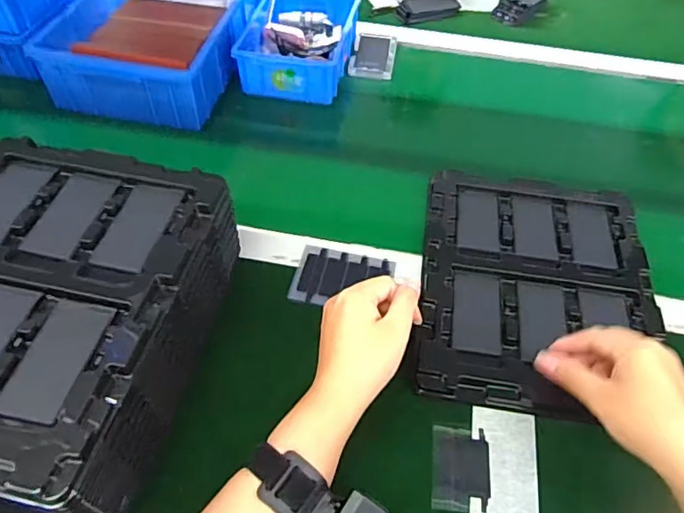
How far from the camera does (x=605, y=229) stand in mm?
567

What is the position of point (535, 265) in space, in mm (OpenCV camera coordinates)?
(192, 9, 537)

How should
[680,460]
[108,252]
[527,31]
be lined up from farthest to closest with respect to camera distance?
[527,31] > [108,252] > [680,460]

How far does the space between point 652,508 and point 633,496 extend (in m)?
0.01

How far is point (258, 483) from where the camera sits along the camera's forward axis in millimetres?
347

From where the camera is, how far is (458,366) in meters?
0.46

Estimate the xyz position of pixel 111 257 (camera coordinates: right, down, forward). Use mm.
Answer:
(-177, 1, 421)

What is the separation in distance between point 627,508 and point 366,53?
2.120 ft

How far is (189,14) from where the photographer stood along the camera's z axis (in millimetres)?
705

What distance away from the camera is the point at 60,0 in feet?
2.40

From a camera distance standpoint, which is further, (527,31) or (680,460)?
(527,31)

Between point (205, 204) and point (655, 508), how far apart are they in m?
0.41

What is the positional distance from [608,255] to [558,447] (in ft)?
0.71

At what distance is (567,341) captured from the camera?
0.41 m

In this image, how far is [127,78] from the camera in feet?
2.05

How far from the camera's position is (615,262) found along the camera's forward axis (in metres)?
0.54

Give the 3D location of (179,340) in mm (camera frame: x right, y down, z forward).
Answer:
(-127, 66, 426)

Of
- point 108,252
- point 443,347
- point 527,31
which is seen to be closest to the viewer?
point 108,252

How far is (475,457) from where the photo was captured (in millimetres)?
425

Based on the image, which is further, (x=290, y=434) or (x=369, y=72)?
(x=369, y=72)

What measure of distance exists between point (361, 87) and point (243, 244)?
321 mm

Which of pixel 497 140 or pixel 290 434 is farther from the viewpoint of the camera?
pixel 497 140

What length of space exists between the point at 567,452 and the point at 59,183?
1.570 ft
